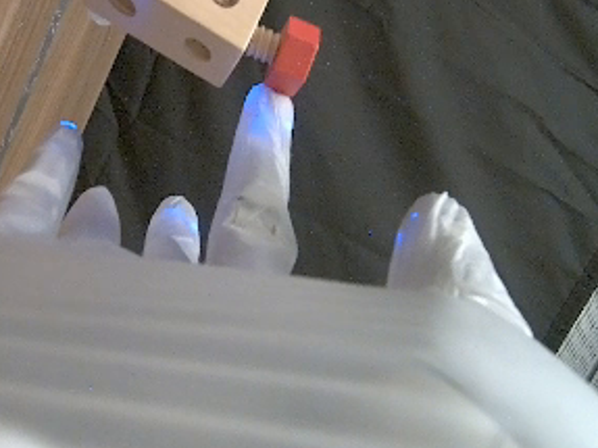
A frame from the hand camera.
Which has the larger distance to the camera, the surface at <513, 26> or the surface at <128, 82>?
It would be the surface at <513, 26>.
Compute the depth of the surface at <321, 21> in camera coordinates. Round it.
It's roughly 27 in from the lens.
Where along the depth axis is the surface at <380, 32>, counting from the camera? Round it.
It's 28 in away.
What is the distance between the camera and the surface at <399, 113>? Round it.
Roughly 29 in.
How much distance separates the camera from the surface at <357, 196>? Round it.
About 30 in.
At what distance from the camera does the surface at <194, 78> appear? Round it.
Somewhere near 26 in.
